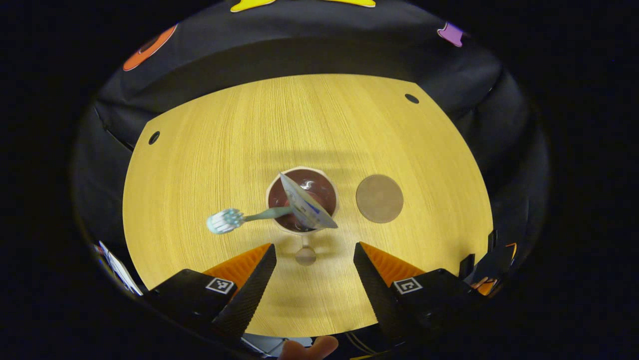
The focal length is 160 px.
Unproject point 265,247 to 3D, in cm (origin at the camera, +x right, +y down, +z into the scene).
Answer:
(-5.1, 7.0, 13.6)

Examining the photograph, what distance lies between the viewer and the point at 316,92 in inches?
14.01

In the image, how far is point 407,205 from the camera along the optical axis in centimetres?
26.3

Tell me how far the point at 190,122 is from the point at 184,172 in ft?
0.604

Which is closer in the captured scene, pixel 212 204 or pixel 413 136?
pixel 212 204

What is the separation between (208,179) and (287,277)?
0.791ft

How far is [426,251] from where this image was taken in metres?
0.235

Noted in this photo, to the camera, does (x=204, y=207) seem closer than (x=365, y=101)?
Yes

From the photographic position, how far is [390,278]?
0.269 ft

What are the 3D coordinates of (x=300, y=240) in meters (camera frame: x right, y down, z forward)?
(-0.028, 0.100, 0.230)

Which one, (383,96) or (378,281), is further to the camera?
(383,96)

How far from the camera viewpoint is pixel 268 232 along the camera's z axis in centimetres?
23.0

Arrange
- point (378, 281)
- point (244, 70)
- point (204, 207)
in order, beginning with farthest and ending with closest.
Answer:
point (244, 70)
point (204, 207)
point (378, 281)

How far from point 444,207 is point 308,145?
334 millimetres

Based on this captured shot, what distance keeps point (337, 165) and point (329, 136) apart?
0.073 metres

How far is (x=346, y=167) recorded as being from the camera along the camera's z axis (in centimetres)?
28.0

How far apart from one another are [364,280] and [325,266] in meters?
0.126

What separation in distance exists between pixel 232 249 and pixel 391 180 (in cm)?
31.1

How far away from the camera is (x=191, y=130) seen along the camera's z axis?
0.290 meters

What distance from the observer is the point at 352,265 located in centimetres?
22.0

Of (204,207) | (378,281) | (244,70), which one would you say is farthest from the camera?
(244,70)

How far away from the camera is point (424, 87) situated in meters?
0.419

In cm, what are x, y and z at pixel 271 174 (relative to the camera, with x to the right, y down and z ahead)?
(-8.1, -1.7, 26.5)
